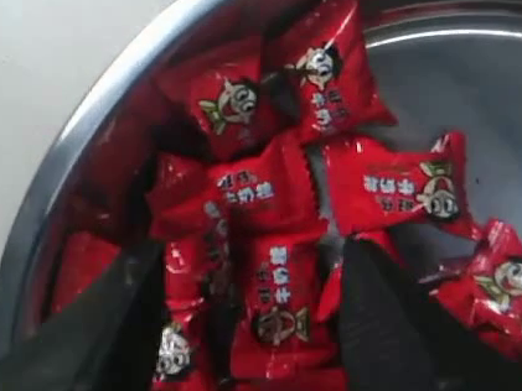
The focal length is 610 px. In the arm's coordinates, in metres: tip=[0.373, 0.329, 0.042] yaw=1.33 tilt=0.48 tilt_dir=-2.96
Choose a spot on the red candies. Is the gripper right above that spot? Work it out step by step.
Red candies: pixel (280, 300)
Where the gripper would land: (281, 253)
Gap right in the picture: about 0.001 m
Gap up in the picture: about -0.011 m
Picture right, in the arm's axes = (cos(yaw), sin(yaw)) = (cos(1.33), sin(1.33)) = (0.238, 0.971)
Picture up, in the arm's axes = (-sin(yaw), cos(yaw)) = (-0.971, 0.238)
Move = gap right * picture right + gap up * picture up = 0.001 * (0.238, 0.971) + (-0.011) * (-0.971, 0.238) = (0.011, -0.002) m
Goal = tip + move = (0.373, 0.329) + (0.011, -0.002) = (0.384, 0.327) m
Distance to move = sqrt(0.011^2 + (-0.002)^2) = 0.011 m
Lined up (within 0.02 m)? 0.011 < 0.02, so yes
